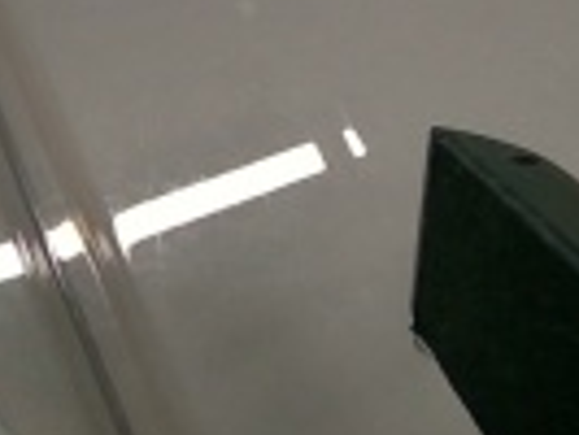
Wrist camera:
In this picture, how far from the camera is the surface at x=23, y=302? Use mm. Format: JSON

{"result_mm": 105}

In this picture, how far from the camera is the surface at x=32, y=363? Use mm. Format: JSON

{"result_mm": 103}

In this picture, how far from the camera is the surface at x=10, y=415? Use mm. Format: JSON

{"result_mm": 99}

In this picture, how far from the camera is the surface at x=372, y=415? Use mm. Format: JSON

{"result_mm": 108}

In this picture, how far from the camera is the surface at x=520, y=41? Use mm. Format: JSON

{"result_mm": 159}

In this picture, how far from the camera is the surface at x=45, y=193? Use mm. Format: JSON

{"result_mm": 111}

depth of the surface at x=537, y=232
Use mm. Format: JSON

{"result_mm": 83}

